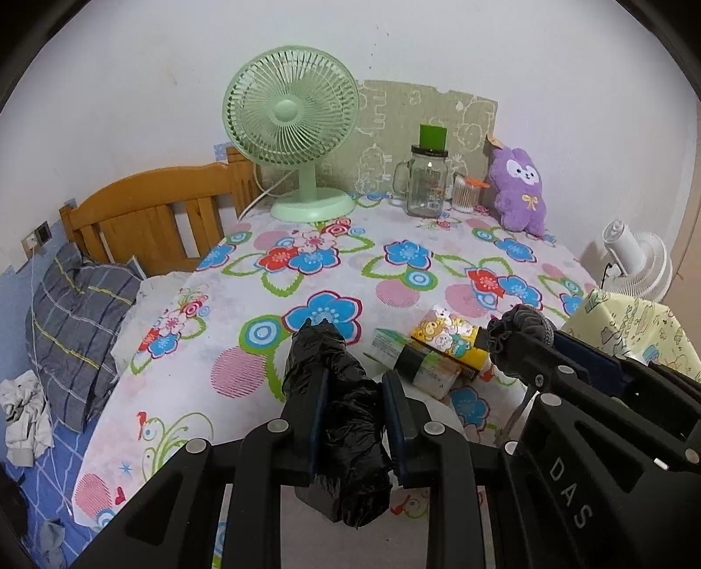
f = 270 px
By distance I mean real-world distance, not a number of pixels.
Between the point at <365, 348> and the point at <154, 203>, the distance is 75.7 cm.
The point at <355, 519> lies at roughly 7.0 cm from the camera.
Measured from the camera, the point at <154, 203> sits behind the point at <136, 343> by 26.3 cm.
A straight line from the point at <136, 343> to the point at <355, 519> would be 47.0 cm long.
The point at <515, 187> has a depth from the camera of 48.0 cm.
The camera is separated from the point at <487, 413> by 19.2 cm.
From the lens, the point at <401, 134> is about 55.0 cm away.
